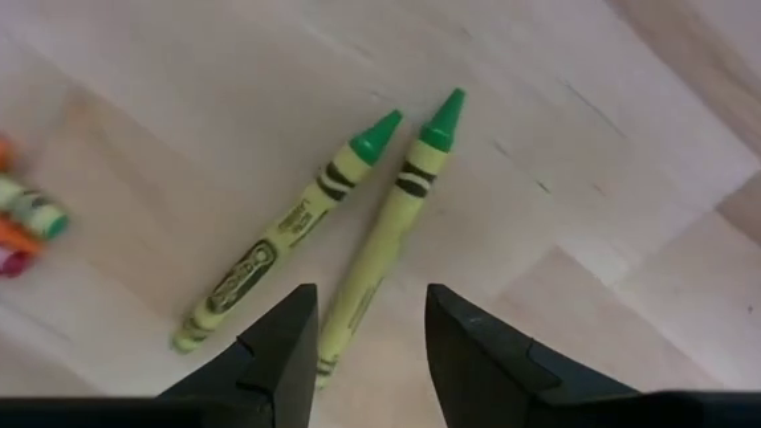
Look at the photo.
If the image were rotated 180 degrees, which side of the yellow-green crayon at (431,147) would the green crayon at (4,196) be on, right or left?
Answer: Right.
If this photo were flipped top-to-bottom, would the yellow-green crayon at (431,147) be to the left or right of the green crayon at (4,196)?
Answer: Right.
